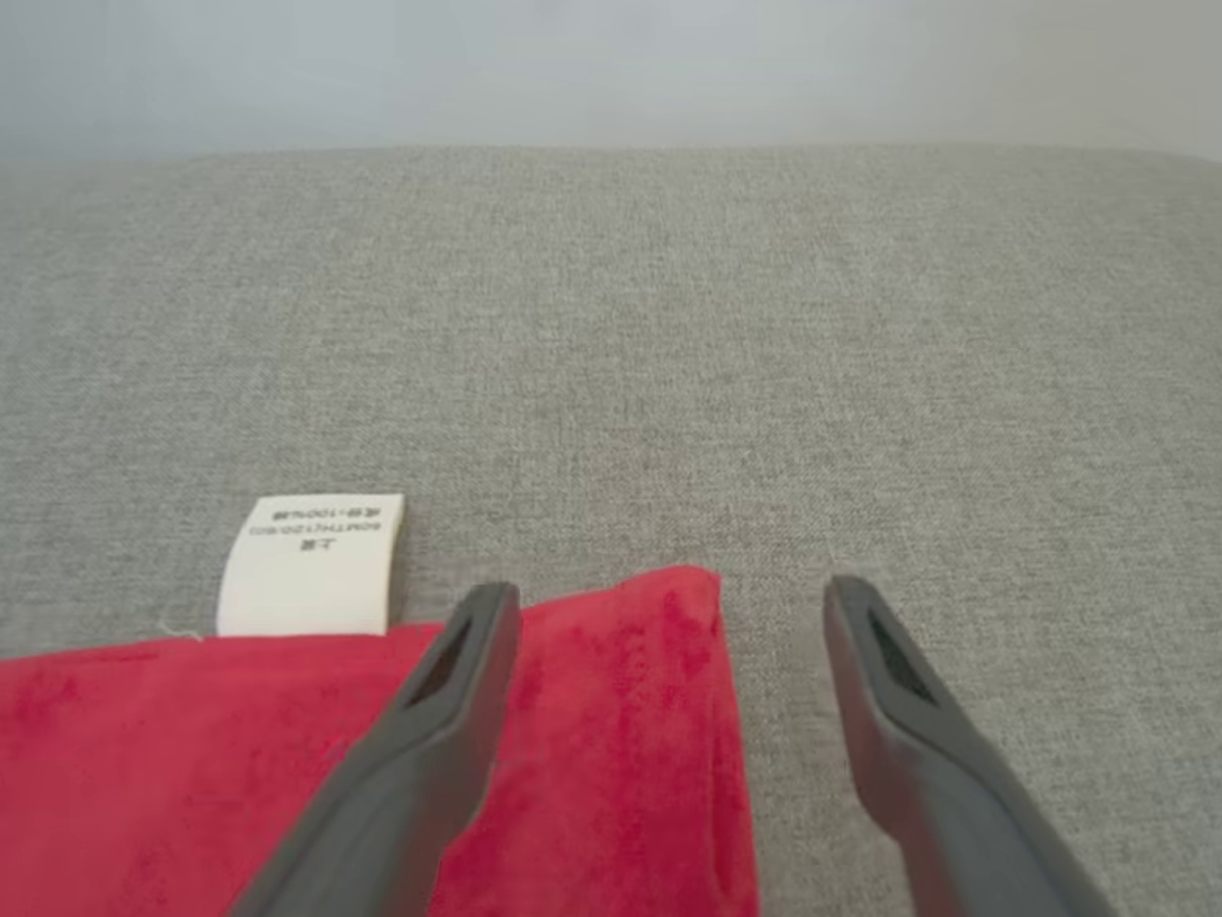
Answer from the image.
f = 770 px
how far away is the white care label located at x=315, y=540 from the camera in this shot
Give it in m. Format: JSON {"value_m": 0.138}
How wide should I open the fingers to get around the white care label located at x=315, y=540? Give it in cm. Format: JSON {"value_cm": 2.9}
